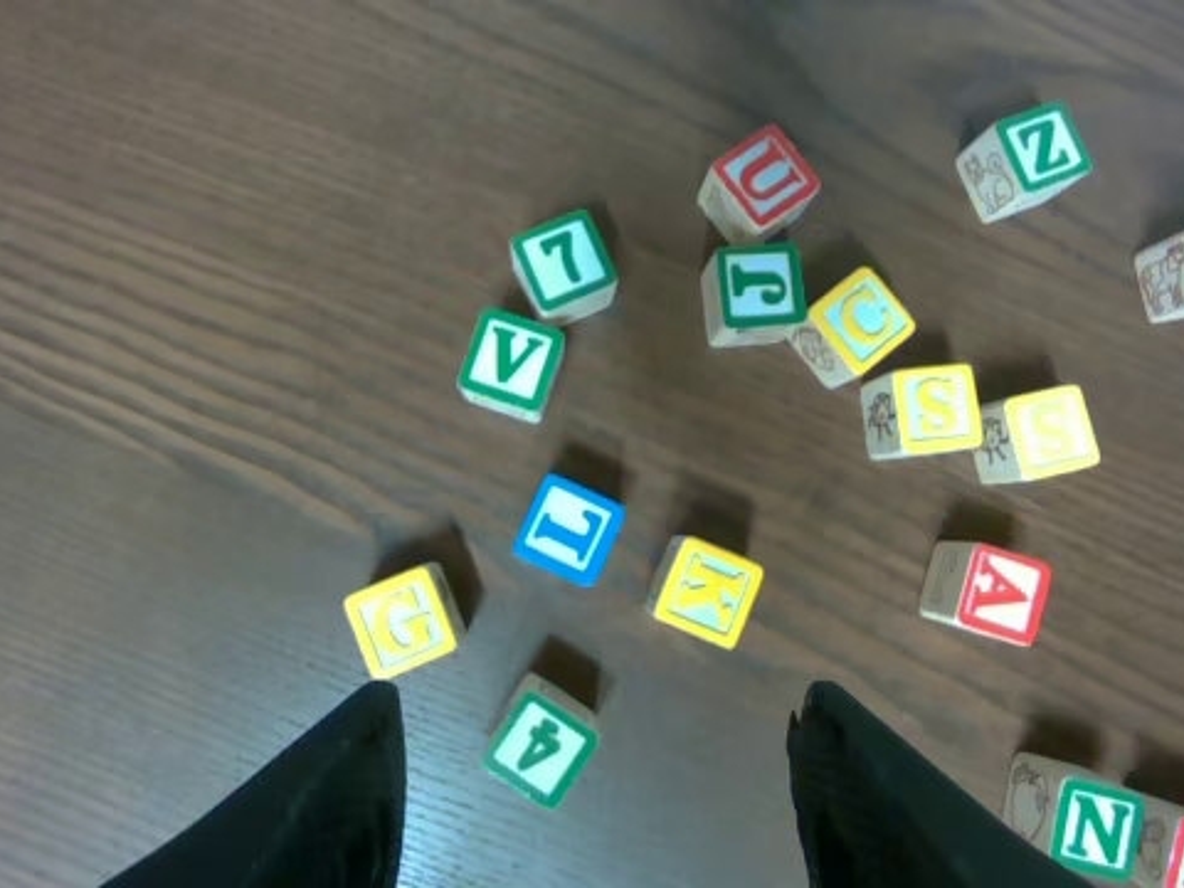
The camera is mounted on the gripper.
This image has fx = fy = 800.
Which side of the yellow cube near (403, 615), right or left from the camera's view, is farther from the red-faced cube near (985, 593) for a hand to reach in? Answer: left
Turning the photo upside down by flipping it top to bottom, on which side would the yellow cube near (403, 615) appear, left or right? Answer: left
